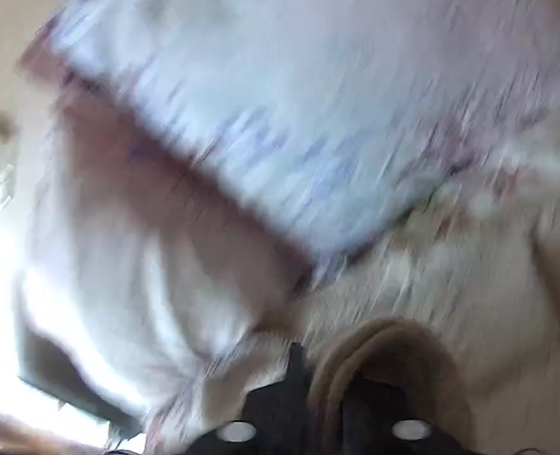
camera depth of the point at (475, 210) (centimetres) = 30
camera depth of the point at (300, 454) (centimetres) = 7
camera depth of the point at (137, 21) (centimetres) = 31
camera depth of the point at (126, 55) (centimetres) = 34
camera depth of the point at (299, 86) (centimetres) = 30
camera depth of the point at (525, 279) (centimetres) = 23
